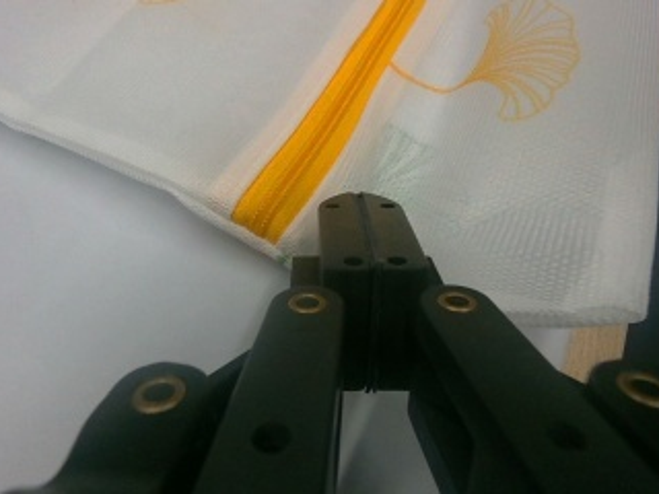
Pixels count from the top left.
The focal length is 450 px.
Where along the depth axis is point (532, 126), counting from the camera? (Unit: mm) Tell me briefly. The camera sees point (532, 126) at a depth of 122 mm.
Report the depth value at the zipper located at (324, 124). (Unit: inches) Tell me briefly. The camera sees the zipper located at (324, 124) at a depth of 5.2 in.
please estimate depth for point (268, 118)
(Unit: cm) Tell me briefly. The camera sees point (268, 118) at a depth of 13.4 cm.
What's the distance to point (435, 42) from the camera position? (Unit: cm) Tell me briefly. The distance between the lens and point (435, 42) is 15.1 cm.
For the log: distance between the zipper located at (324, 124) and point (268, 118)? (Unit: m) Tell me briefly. The straight-line distance between the zipper located at (324, 124) and point (268, 118) is 0.017 m.
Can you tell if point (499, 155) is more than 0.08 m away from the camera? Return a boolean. True
